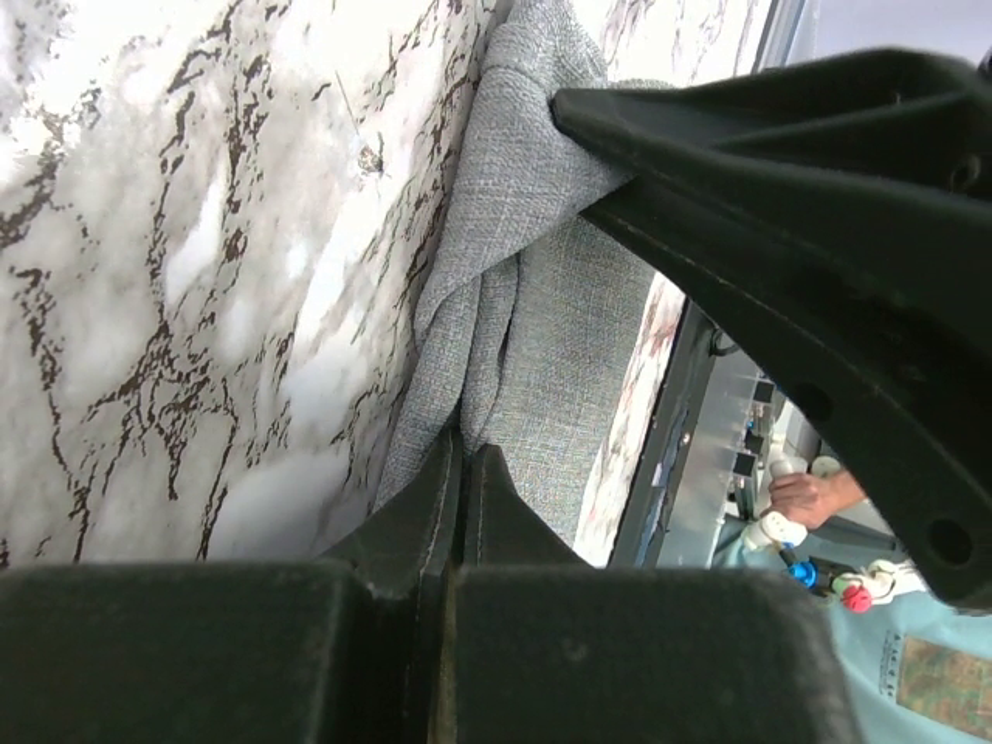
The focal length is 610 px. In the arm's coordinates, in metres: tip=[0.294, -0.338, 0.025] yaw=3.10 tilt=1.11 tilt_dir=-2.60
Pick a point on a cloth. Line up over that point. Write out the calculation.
Cloth: at (532, 301)
Spot straight below the gripper: (474, 455)
Gap right in the picture ≈ 0.023 m
Gap up in the picture ≈ 0.034 m
Picture right, in the arm's axes = (cos(yaw), sin(yaw)) = (cos(3.10), sin(3.10)) = (-0.999, 0.042)
Picture up, in the arm's axes = (-sin(yaw), cos(yaw)) = (-0.042, -0.999)
Move = gap right × picture right + gap up × picture up = 0.023 × (-0.999, 0.042) + 0.034 × (-0.042, -0.999) = (-0.024, -0.033) m
Target = tip + move = (0.294, -0.338) + (-0.024, -0.033) = (0.270, -0.371) m
Distance to move = √((-0.024)² + (-0.033)²) = 0.041 m
Lined up to begin with (within 0.02 m)? 0.041 ≥ 0.02, so no
